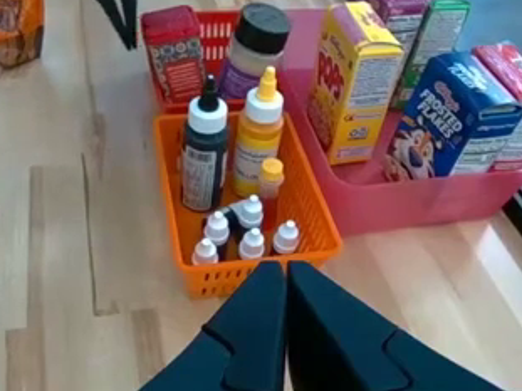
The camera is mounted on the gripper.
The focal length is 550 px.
If this photo were rotated 180 degrees, would the pink tray located at x=375, y=205 end up right of centre?
a) no
b) yes
a) no
Suppose a robot drags the pink tray located at x=375, y=205 a little to the left. Relative to the image, is that away from the centre or toward the centre?
a) away from the centre
b) toward the centre
b) toward the centre
